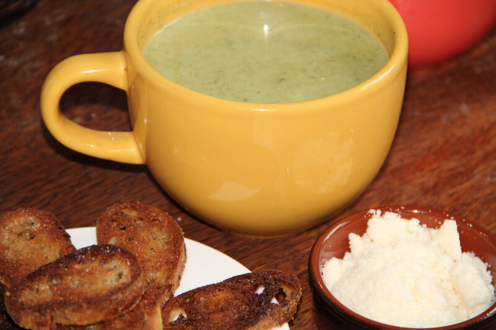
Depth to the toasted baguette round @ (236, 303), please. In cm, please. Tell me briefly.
Looking through the camera, the toasted baguette round @ (236, 303) is about 40.1 cm away.
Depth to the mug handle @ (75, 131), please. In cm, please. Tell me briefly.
Looking through the camera, the mug handle @ (75, 131) is about 44.1 cm away.
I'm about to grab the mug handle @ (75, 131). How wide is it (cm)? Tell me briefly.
The real-world width of the mug handle @ (75, 131) is close to 3.7 cm.
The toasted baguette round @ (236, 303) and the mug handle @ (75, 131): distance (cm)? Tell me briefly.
Between the toasted baguette round @ (236, 303) and the mug handle @ (75, 131), the distance is 10.7 cm.
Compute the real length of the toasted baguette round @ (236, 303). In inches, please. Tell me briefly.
At its longest, the toasted baguette round @ (236, 303) measures roughly 2.2 in.
